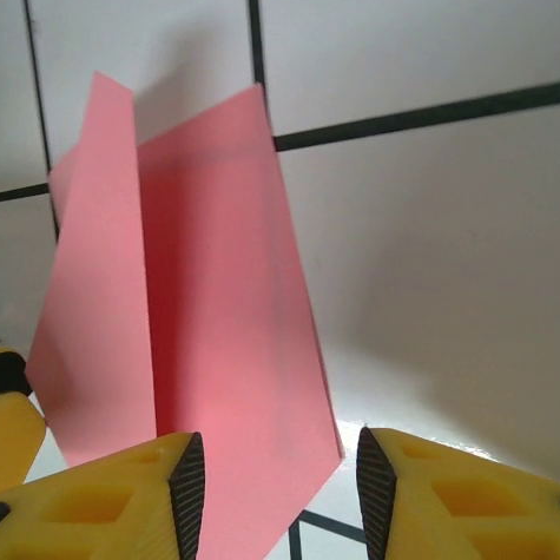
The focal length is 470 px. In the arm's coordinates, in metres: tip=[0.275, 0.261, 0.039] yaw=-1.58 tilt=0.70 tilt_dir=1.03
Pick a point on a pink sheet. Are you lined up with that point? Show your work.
Pink sheet: pixel (238, 370)
Where the gripper would land if it went straight down: (346, 407)
Error right in the picture: about -0.034 m
Error up in the picture: about 0.004 m
Picture right, in the arm's axes = (cos(yaw), sin(yaw)) = (cos(-1.58), sin(-1.58)) = (-0.009, -1.000)
Picture up, in the arm's axes = (-sin(yaw), cos(yaw)) = (1.000, -0.009)
Move = error right * picture right + error up * picture up = -0.034 * (-0.009, -1.000) + 0.004 * (1.000, -0.009) = (0.004, 0.034) m
Goal = tip + move = (0.275, 0.261) + (0.004, 0.034) = (0.279, 0.295) m
Distance to move = sqrt(0.004^2 + 0.034^2) = 0.034 m
Lined up (within 0.02 m)? 0.034 >= 0.02, so no
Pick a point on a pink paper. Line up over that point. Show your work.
Pink paper: pixel (89, 371)
Where the gripper would land if it went straight down: (346, 407)
Error right in the picture: about -0.071 m
Error up in the picture: about 0.002 m
Picture right, in the arm's axes = (cos(yaw), sin(yaw)) = (cos(-1.58), sin(-1.58)) = (-0.009, -1.000)
Picture up, in the arm's axes = (-sin(yaw), cos(yaw)) = (1.000, -0.009)
Move = error right * picture right + error up * picture up = -0.071 * (-0.009, -1.000) + 0.002 * (1.000, -0.009) = (0.003, 0.071) m
Goal = tip + move = (0.275, 0.261) + (0.003, 0.071) = (0.278, 0.332) m
Distance to move = sqrt(0.003^2 + 0.071^2) = 0.071 m
Lined up to begin with (within 0.02 m)? 0.071 >= 0.02, so no
